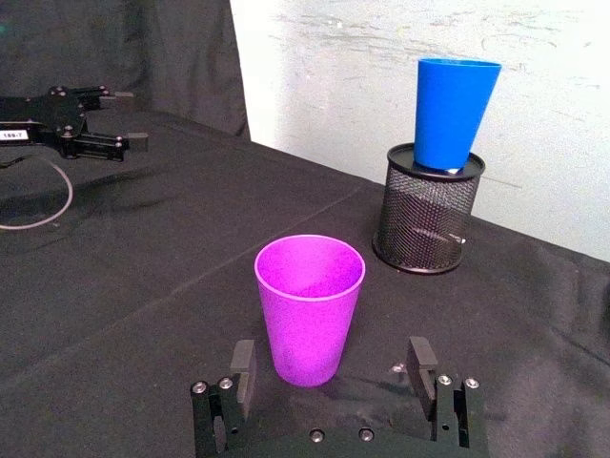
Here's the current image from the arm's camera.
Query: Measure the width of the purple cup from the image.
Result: approximately 54 mm
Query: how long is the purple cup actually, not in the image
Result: approximately 95 mm
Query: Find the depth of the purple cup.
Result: approximately 188 mm
